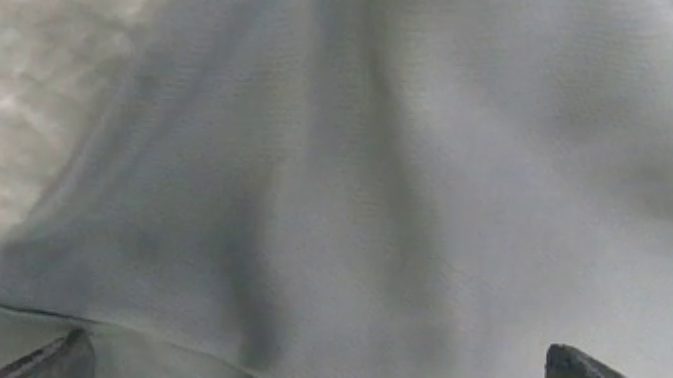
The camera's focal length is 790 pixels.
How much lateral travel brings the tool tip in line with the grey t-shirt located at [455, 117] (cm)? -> 2.7cm to the right.
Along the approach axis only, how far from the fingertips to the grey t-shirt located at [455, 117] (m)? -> 0.044m.
